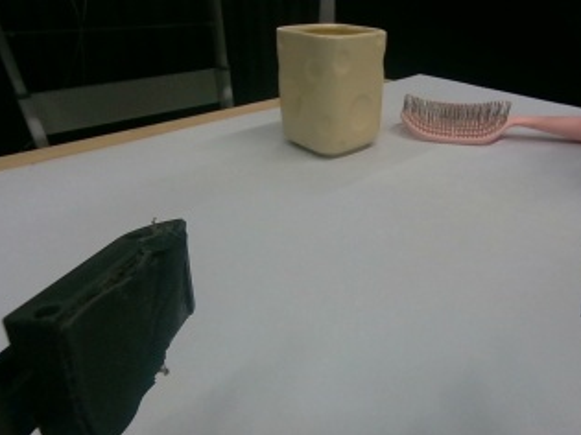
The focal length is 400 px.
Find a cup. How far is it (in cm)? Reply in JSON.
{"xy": [329, 52], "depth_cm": 33.4}
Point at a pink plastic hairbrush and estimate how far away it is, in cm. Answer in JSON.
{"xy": [454, 124], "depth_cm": 44.7}
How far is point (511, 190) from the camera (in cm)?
34.7
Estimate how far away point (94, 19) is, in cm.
150.5
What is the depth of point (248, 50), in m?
1.819
